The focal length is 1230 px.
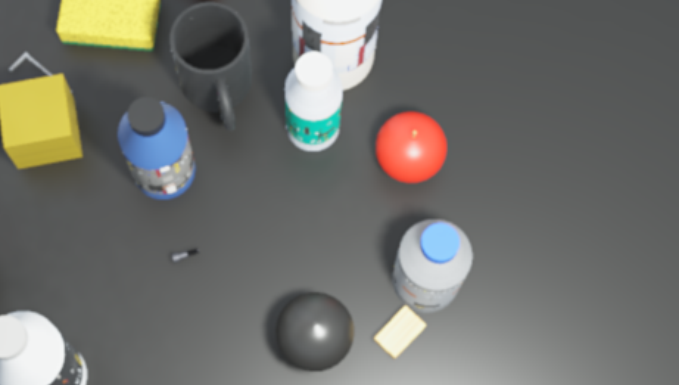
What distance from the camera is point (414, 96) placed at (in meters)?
1.15

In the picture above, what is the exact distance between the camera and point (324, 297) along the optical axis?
1034mm

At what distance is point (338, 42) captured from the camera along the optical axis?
104.5 cm

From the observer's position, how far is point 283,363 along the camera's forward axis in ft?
3.51

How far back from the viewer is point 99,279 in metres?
1.09

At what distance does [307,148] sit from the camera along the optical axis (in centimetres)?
112.5

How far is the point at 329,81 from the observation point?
101.6cm

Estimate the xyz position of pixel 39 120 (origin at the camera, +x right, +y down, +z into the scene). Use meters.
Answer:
(-0.263, -0.063, 1.069)

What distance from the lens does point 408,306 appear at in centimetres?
108.5

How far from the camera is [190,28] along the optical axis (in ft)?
3.61
